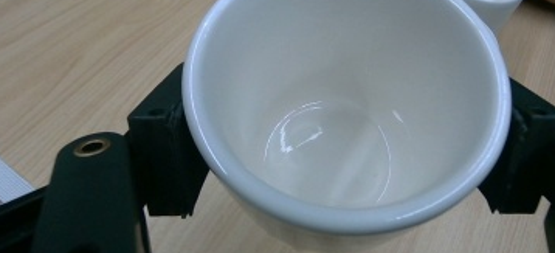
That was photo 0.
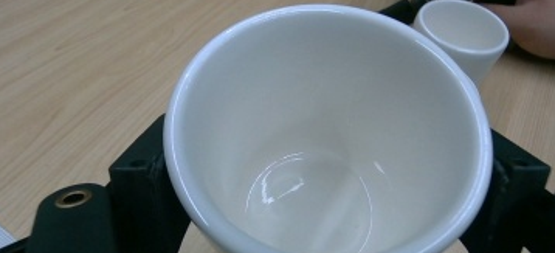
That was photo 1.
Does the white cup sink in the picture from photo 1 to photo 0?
no

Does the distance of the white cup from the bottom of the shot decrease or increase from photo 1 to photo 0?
increase

